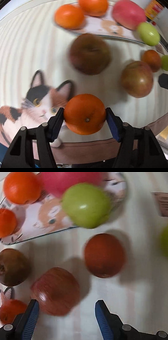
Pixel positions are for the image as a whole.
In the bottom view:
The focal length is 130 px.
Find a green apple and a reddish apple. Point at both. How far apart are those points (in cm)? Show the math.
Green apple: pixel (85, 205), depth ≈ 12.0 cm
Reddish apple: pixel (55, 290), depth ≈ 15.3 cm
Difference in the image plane ≈ 9.7 cm
Depth difference = 15.3 - 12.0 = 3.3 cm
Straight-line distance = √(difference in the image plane² + depth difference²) = √(9.7² + 3.3²) = 10.2 cm
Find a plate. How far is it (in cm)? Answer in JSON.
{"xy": [119, 184], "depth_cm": 15.5}
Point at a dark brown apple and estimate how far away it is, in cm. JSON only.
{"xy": [11, 267], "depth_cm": 18.4}
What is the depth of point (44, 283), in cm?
15.7
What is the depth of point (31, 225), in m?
0.229
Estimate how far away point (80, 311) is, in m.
0.189
